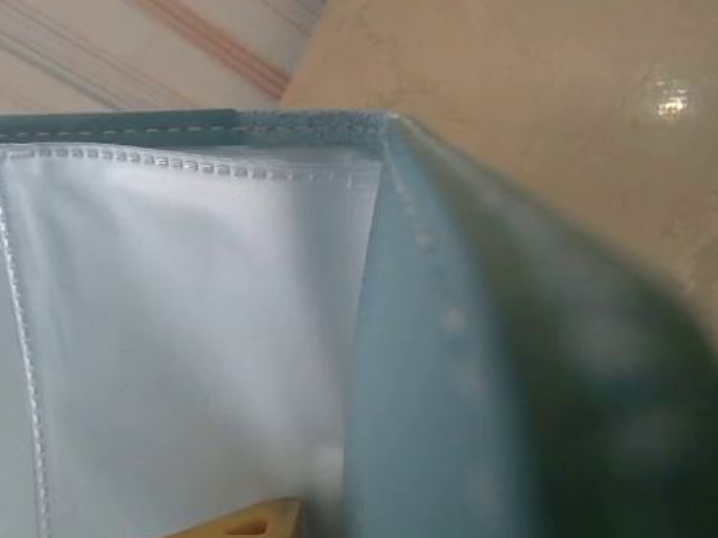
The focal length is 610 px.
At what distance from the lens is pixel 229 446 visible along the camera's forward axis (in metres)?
0.10

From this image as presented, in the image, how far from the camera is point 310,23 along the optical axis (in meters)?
0.75

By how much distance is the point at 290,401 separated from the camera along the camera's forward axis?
3.85 inches

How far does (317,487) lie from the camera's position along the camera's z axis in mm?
98

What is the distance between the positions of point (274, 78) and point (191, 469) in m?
0.69

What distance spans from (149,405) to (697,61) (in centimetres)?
34.0

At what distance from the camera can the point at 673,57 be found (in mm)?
340

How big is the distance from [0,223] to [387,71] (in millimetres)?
493

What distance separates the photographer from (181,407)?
97 millimetres

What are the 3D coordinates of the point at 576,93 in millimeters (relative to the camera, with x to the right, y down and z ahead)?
(132, -106, 380)

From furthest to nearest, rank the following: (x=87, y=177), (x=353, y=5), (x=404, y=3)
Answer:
(x=353, y=5) > (x=404, y=3) > (x=87, y=177)

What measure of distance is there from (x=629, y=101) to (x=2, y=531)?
356 millimetres

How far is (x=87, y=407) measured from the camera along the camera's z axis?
0.317 ft

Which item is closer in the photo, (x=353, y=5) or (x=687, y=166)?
(x=687, y=166)

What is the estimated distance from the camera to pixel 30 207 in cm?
8.6

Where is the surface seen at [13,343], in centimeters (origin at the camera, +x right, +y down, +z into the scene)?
(-5.4, 1.2, 9.3)

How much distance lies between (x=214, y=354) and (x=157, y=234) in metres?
0.02

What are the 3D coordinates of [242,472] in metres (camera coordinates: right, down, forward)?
(-0.020, 0.034, 0.099)

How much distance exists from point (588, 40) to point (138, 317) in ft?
1.23

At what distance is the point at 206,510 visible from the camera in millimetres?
99

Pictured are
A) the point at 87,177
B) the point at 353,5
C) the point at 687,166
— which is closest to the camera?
the point at 87,177

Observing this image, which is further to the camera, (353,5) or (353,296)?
(353,5)

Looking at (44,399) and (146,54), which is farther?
(146,54)
